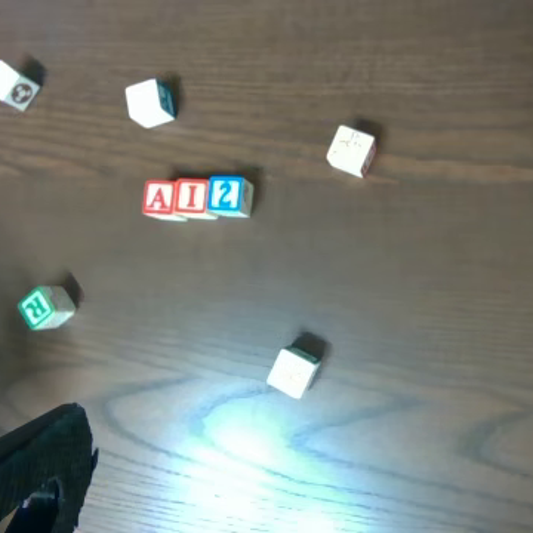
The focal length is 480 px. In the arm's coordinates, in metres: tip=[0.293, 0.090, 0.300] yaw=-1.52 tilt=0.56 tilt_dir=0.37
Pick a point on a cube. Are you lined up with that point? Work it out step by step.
Cube: at (151, 108)
Spot straight below the gripper: (391, 345)
Gap right in the picture ≈ -0.207 m
Gap up in the picture ≈ 0.206 m
Picture right, in the arm's axes = (cos(yaw), sin(yaw)) = (cos(-1.52), sin(-1.52)) = (0.051, -0.999)
Picture up, in the arm's axes = (-sin(yaw), cos(yaw)) = (0.999, 0.051)
Move = gap right × picture right + gap up × picture up = -0.207 × (0.051, -0.999) + 0.206 × (0.999, 0.051) = (0.195, 0.217) m
Target = tip + move = (0.293, 0.090) + (0.195, 0.217) = (0.488, 0.307) m
Distance to move = √(0.195² + 0.217²) = 0.292 m
Lined up (within 0.02 m)? 0.292 ≥ 0.02, so no
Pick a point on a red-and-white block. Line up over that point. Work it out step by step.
Red-and-white block: at (159, 190)
Spot straight below the gripper: (391, 345)
Gap right in the picture ≈ -0.198 m
Gap up in the picture ≈ 0.131 m
Picture right, in the arm's axes = (cos(yaw), sin(yaw)) = (cos(-1.52), sin(-1.52)) = (0.051, -0.999)
Picture up, in the arm's axes = (-sin(yaw), cos(yaw)) = (0.999, 0.051)
Move = gap right × picture right + gap up × picture up = -0.198 × (0.051, -0.999) + 0.131 × (0.999, 0.051) = (0.121, 0.204) m
Target = tip + move = (0.293, 0.090) + (0.121, 0.204) = (0.414, 0.294) m
Distance to move = √(0.121² + 0.204²) = 0.237 m
Already lined up (within 0.02 m)? 0.237 ≥ 0.02, so no
